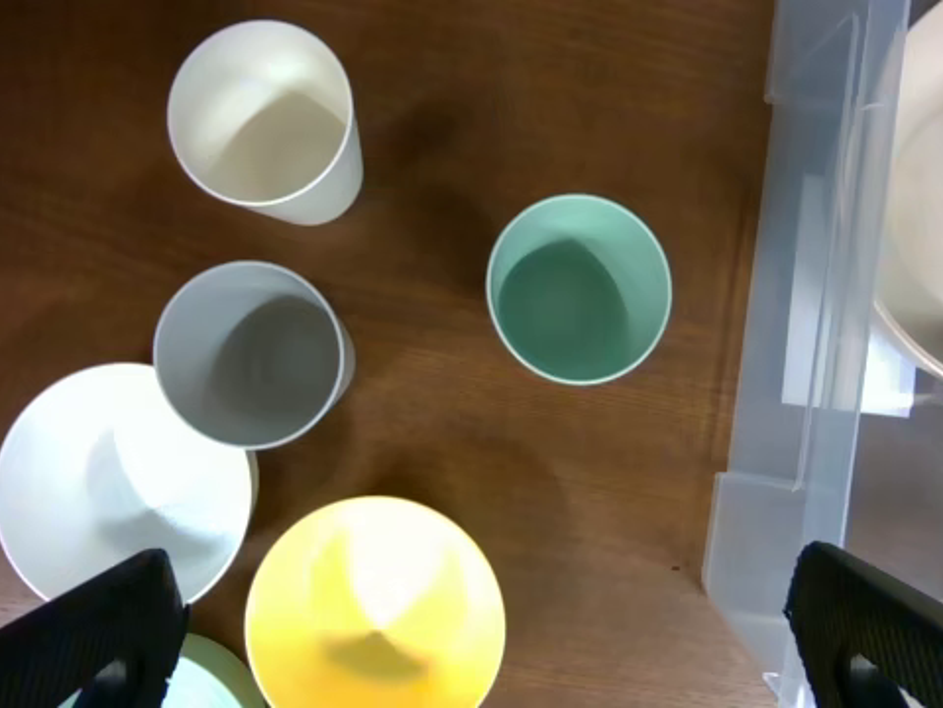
Turn the picture a quarter turn counterclockwise: would the green cup @ (576,272) be below or above the white cup @ (262,115)?
=> Above.
Which side of the frame should the arm head for if it wants to avoid the white bowl @ (118,484): right or left?
=> Right.
Would it be false to say the white cup @ (262,115) is to the left of the green cup @ (576,272) from the camera's view?
=> No.
